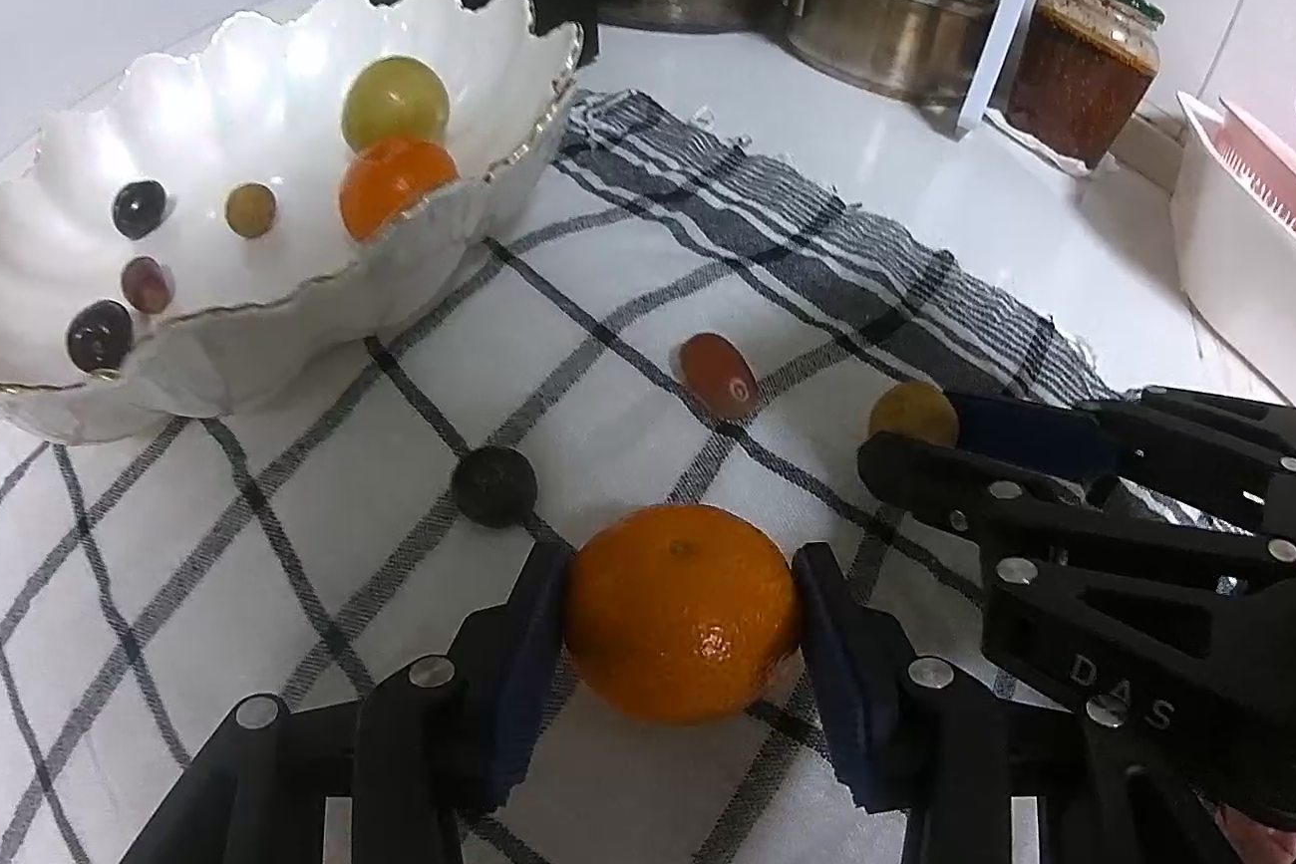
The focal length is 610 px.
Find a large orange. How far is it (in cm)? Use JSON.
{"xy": [681, 613], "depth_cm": 9.8}
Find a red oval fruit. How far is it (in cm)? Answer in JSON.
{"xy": [721, 374], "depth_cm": 17.9}
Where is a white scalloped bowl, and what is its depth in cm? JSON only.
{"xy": [218, 361], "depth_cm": 10.9}
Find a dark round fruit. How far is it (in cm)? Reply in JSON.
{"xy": [494, 486], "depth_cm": 14.7}
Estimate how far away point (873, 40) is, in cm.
34.0
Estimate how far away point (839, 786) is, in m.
0.119
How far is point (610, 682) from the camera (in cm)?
10.1
